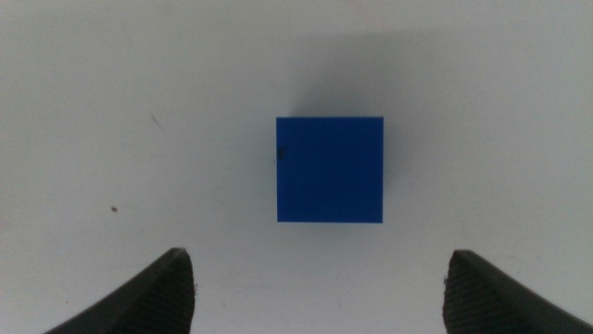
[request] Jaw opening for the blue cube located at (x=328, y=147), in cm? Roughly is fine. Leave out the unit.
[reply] 5
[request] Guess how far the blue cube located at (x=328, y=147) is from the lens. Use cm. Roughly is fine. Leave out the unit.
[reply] 19
